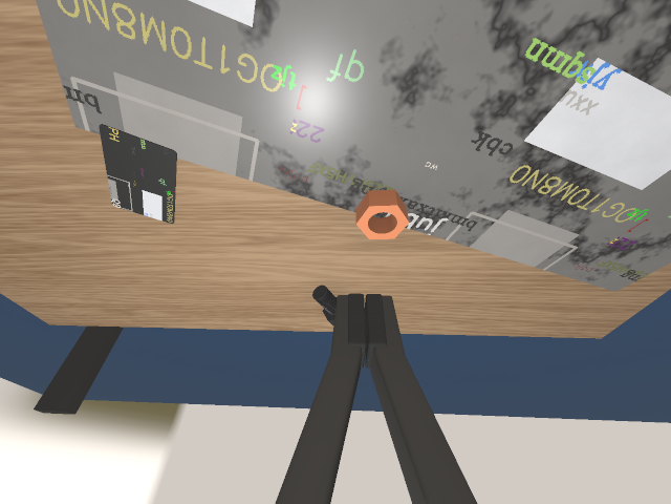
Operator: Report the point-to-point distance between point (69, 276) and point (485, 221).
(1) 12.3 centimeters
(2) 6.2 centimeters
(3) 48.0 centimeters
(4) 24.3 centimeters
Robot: 3
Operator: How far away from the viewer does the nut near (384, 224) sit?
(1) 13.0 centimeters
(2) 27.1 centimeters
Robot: 2
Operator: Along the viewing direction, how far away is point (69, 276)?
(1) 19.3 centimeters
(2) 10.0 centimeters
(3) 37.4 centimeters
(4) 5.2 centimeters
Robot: 3
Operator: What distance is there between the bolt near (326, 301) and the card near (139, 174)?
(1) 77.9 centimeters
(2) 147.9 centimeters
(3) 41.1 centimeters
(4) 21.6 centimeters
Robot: 4
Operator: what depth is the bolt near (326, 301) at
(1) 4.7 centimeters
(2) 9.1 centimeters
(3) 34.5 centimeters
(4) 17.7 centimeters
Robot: 3
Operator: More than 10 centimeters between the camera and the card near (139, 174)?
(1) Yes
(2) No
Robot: 1
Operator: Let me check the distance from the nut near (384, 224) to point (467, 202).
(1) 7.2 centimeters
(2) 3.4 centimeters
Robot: 1
